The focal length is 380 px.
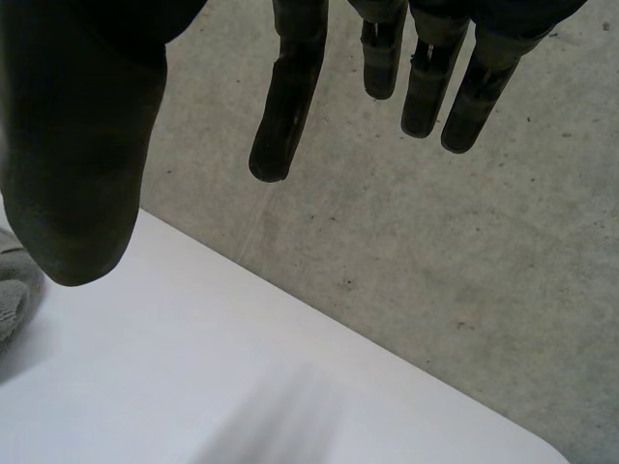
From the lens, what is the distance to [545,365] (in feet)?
2.016

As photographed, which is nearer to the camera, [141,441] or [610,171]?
[141,441]

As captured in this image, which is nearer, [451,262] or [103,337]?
[103,337]

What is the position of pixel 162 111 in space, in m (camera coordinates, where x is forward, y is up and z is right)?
(0.757, 0.234, -0.288)

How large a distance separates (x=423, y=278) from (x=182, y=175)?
501 mm

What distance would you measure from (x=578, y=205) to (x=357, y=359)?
417 millimetres

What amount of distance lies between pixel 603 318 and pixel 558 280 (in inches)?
3.32

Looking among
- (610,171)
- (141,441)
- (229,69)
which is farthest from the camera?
(229,69)

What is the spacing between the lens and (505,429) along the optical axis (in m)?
0.604

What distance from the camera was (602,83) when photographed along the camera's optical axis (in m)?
0.539

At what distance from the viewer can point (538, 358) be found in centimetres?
61.6

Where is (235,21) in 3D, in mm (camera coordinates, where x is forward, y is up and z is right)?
(689, 377, -129)

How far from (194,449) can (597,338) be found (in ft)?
1.983

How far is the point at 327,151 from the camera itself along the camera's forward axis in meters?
0.673

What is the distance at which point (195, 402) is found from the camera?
0.447 m

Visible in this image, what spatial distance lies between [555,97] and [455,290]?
1.089 ft

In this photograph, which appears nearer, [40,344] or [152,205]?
[40,344]

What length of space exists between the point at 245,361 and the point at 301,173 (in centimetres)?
33.6

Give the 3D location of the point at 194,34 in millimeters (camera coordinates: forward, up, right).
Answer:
(716, 369, -211)

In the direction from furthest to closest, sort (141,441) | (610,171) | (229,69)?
1. (229,69)
2. (610,171)
3. (141,441)

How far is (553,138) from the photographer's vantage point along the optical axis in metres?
0.567

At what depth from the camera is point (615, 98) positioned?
1.764 feet

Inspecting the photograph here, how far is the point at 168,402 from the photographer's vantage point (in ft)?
1.420
